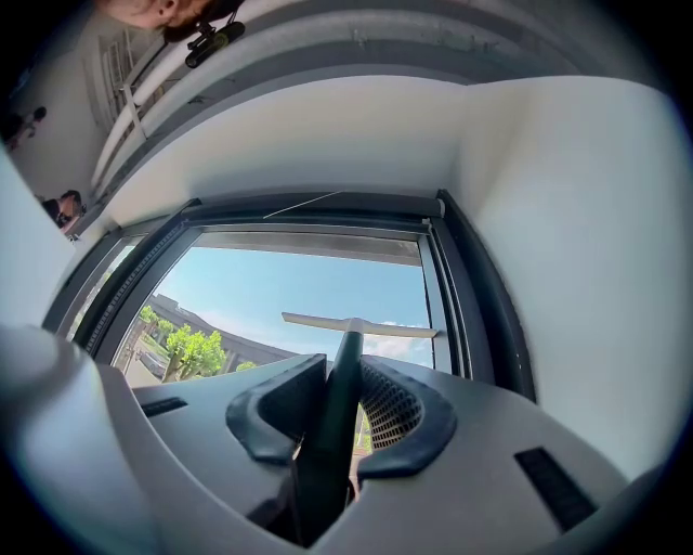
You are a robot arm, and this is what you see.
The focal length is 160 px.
| squeegee position in the image | (337, 402) |
| farther of pixel (412, 296) and pixel (256, 164) | Pixel (256, 164). |
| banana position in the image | No banana in this image. |
| depth reading for pixel (420, 211) | 0.325 m. |
